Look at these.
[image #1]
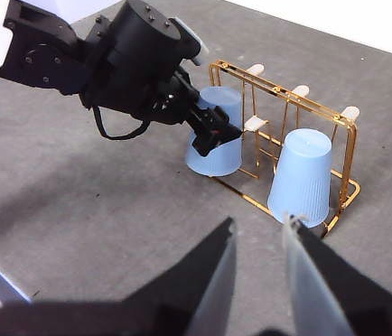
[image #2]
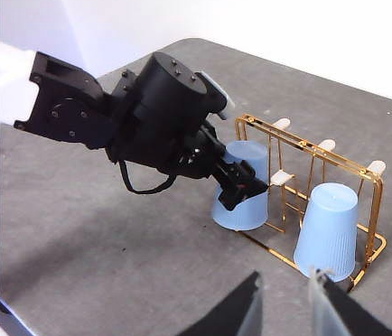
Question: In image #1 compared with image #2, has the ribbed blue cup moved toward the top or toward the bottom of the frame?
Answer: toward the top

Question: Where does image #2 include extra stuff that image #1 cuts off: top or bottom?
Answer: top

